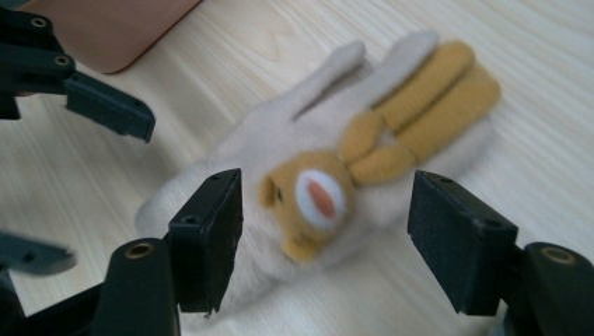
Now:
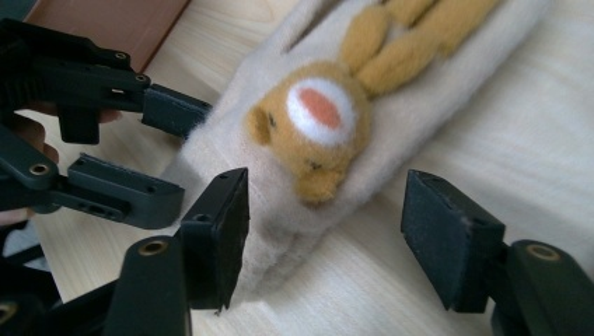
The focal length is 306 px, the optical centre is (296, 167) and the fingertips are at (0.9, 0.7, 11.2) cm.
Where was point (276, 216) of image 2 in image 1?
[264, 263]
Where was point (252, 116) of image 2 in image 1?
[264, 187]
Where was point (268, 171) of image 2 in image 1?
[264, 226]
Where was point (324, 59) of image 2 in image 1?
[327, 148]
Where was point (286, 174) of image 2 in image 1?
[280, 234]
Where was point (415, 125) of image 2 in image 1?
[383, 216]
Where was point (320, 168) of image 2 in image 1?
[309, 239]
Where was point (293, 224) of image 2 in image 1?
[276, 273]
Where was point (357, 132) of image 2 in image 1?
[343, 220]
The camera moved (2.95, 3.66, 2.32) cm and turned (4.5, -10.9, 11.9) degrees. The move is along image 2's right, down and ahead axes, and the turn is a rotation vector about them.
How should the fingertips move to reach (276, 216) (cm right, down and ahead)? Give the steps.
Match in image 1: (264, 263)
Lens distortion: small
Corrected for the turn = (264, 263) rotated by (-4.5, 10.9, -11.9) degrees = (346, 289)
Shift in y = 289 - 216 = 73 px
Pixels from centre = 289 - 167 = 122 px
Depth = (focal length * move down - pixels from centre * move ahead) / shift = (306 * 3.66 - 122 * 2.32) / 73 = (1119.96 - 283.04) / 73 = 836.92 / 73 = 11.5 cm
Right of the camera = (x - centre x) * depth / focal length = (276 - 296) * 11.5 / 306 = -0.8 cm
Down from the camera = (y - centre y) * depth / focal length = (216 - 167) * 11.5 / 306 = 1.8 cm
From the fingertips = (right, down, depth) - fingertips = (-0.8, 1.8, 11.5) - (0.9, 0.7, 11.2) = (-1.7, 1.1, 0.3) cm
Between the fingers? maybe
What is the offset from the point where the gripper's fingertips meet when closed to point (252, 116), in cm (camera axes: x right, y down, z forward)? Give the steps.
Match in image 1: (264, 187)
Lens distortion: small
Corrected for the turn = (264, 187) rotated by (-4.5, 10.9, -11.9) degrees = (329, 211)
Shift in y = 211 - 116 = 95 px
Pixels from centre = 211 - 167 = 44 px
Depth = (focal length * move down - pixels from centre * move ahead) / shift = (306 * 3.66 - 44 * 2.32) / 95 = (1119.96 - 102.08) / 95 = 1017.88 / 95 = 10.7 cm
Right of the camera = (x - centre x) * depth / focal length = (252 - 296) * 10.7 / 306 = -1.5 cm
Down from the camera = (y - centre y) * depth / focal length = (116 - 167) * 10.7 / 306 = -1.8 cm
From the fingertips = (right, down, depth) - fingertips = (-1.5, -1.8, 10.7) - (0.9, 0.7, 11.2) = (-2.4, -2.5, -0.5) cm
Between the fingers? no
